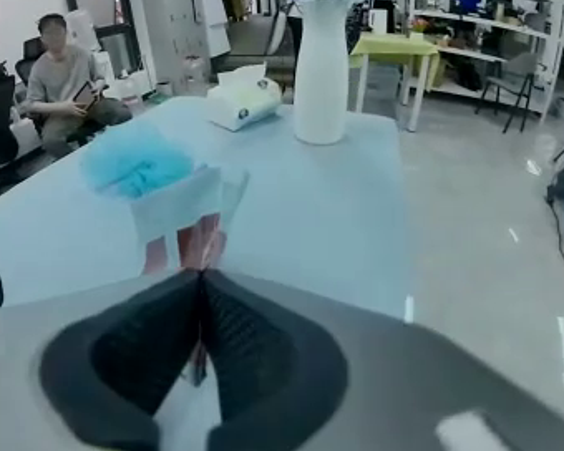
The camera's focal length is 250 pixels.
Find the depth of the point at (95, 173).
Approx. 1.0 feet.
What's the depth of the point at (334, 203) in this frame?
Approx. 1.1 feet.
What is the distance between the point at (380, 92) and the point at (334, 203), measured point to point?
Approx. 10.4 feet.
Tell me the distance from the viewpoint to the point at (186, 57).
Approx. 9.1 feet.
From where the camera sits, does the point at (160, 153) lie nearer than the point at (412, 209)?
Yep.
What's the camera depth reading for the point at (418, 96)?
Approx. 6.5 feet.
